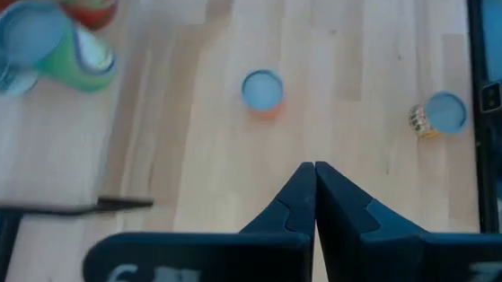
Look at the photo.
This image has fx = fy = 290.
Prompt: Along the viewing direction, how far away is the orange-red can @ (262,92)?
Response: That's 440 mm.

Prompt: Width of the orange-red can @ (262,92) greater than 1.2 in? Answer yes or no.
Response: Yes.

